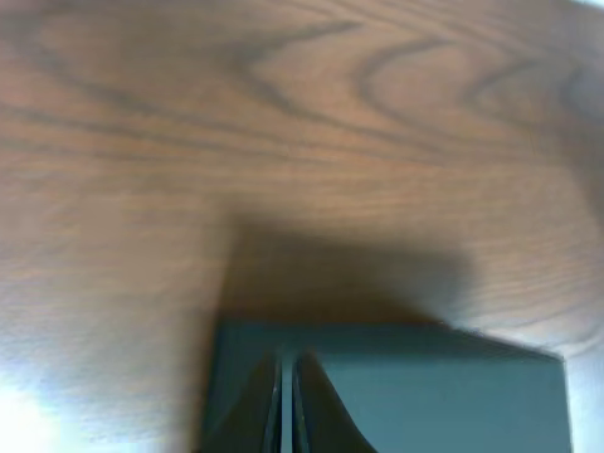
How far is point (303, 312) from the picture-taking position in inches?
10.64

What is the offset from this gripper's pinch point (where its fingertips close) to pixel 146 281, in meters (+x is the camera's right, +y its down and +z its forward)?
(-0.081, -0.003, 0.128)

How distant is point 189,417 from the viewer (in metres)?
0.24

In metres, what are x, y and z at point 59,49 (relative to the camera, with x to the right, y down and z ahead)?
(-0.122, -0.089, 0.199)

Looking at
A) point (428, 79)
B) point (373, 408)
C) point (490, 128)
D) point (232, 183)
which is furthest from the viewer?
point (490, 128)

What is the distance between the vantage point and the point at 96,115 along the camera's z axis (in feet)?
0.68

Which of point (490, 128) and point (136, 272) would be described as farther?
point (490, 128)

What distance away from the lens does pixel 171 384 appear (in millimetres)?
231

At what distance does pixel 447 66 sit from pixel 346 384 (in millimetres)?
255

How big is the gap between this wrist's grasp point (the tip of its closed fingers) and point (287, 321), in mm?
172

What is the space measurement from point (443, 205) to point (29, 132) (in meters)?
0.28

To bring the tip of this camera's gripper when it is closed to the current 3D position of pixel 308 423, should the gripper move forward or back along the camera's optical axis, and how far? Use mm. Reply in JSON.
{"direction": "back", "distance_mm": 33}

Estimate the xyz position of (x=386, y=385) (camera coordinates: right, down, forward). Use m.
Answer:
(0.042, 0.078, 0.202)

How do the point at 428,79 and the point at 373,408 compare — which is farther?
the point at 428,79

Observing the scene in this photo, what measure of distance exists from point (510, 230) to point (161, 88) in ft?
1.00

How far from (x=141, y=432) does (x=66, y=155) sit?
0.512 feet

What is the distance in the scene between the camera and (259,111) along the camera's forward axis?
0.25 metres

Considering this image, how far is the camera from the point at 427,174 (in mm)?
316

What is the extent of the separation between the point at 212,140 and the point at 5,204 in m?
0.11

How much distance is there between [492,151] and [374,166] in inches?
4.92

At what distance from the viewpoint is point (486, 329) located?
1.163 ft

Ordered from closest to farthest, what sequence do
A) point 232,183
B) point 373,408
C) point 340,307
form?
point 373,408
point 232,183
point 340,307

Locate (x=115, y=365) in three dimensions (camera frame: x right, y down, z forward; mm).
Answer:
(-101, 75, 216)

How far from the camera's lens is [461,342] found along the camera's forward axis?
270 millimetres

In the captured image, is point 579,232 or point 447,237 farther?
point 579,232

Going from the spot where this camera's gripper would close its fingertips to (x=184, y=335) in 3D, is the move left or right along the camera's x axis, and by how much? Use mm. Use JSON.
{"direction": "left", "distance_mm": 63}

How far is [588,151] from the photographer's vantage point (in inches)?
16.33
